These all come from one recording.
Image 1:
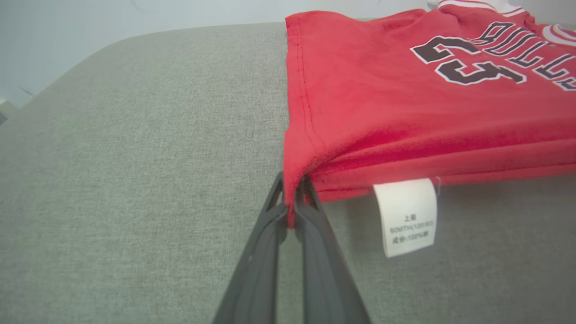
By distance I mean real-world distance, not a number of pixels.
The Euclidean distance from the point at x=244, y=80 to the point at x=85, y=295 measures 20 cm.
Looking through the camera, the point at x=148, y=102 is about 20 cm away.
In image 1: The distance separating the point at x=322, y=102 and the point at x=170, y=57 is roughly 22 cm.
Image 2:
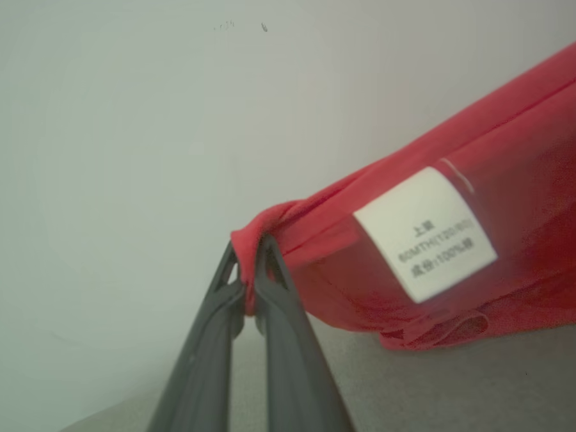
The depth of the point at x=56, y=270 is 35 cm.
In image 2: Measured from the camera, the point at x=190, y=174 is 35 cm away.
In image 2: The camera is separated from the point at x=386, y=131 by 37 cm.
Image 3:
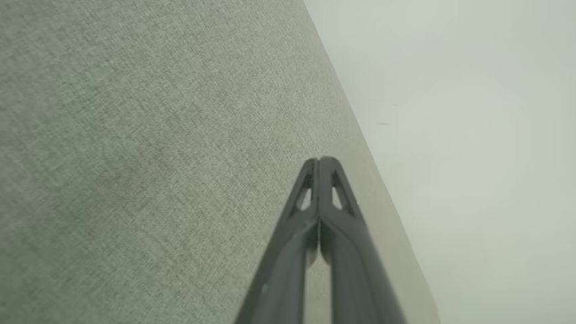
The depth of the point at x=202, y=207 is 19 cm.
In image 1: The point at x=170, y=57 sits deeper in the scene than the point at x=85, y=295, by 15 cm.
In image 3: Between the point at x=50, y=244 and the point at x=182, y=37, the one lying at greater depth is the point at x=182, y=37.
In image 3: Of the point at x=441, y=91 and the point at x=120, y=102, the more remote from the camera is the point at x=441, y=91.
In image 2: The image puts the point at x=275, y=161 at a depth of 37 cm.
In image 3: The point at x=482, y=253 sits 76 cm from the camera.
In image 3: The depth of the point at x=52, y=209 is 13 cm.
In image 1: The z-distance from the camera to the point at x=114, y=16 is 49 cm.
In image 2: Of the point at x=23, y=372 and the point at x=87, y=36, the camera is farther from the point at x=23, y=372.
